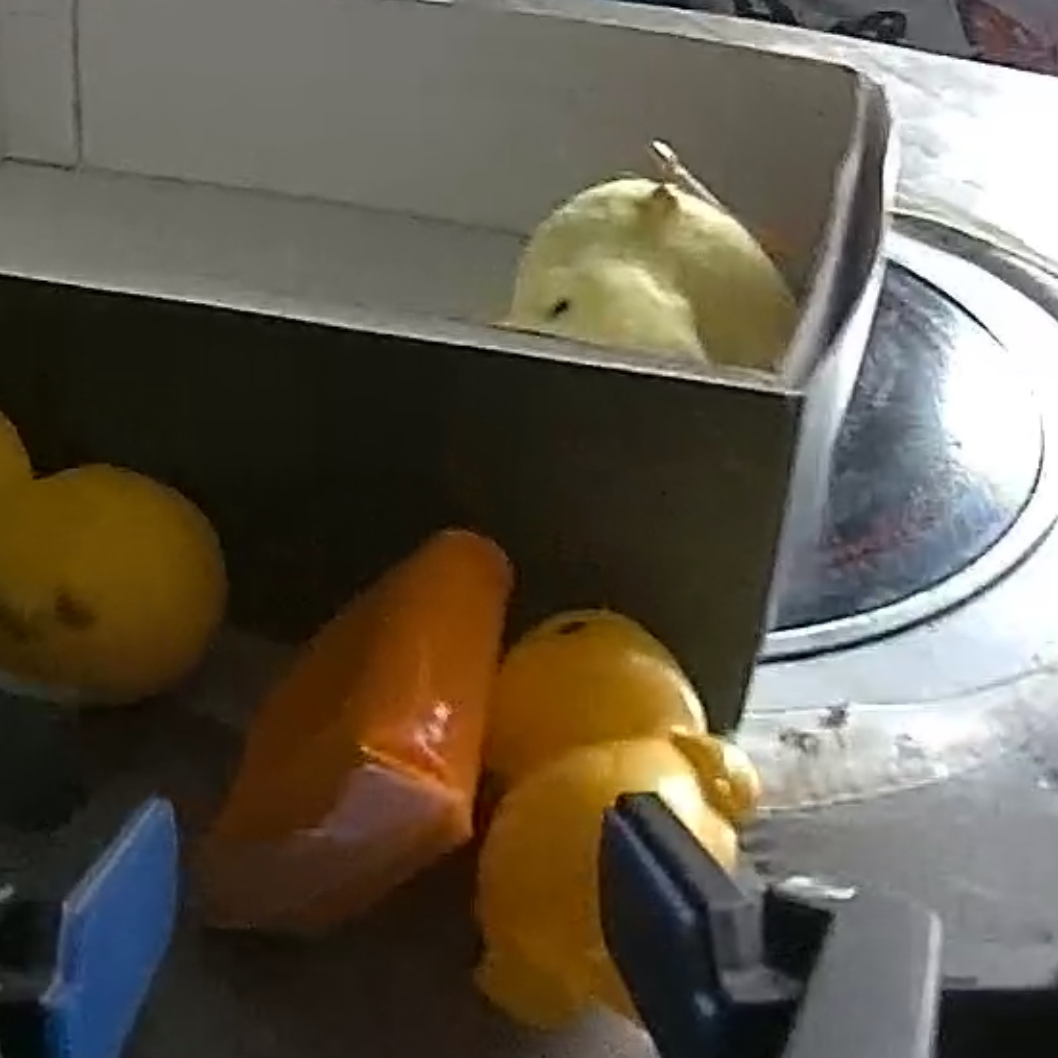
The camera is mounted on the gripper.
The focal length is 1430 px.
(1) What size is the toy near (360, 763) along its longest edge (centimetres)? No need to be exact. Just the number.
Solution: 7
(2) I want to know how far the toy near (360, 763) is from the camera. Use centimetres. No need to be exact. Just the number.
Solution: 18
